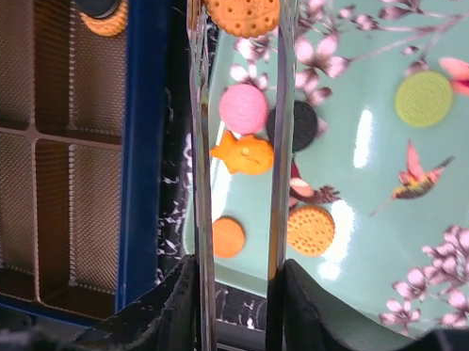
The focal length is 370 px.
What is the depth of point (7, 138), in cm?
39.8
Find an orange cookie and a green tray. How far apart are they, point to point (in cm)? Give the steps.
Orange cookie: at (310, 222), depth ≈ 34.6 cm
Green tray: at (389, 33), depth ≈ 29.7 cm
Difference across the image ≈ 16.4 cm
Depth difference = 34.6 - 29.7 = 4.9 cm
Distance = sqrt(difference across the image^2 + depth difference^2) = sqrt(16.4^2 + 4.9^2) = 17.1 cm
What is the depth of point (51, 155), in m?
0.361
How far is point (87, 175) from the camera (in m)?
0.385
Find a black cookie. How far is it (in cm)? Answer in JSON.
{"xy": [98, 3], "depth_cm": 31.4}
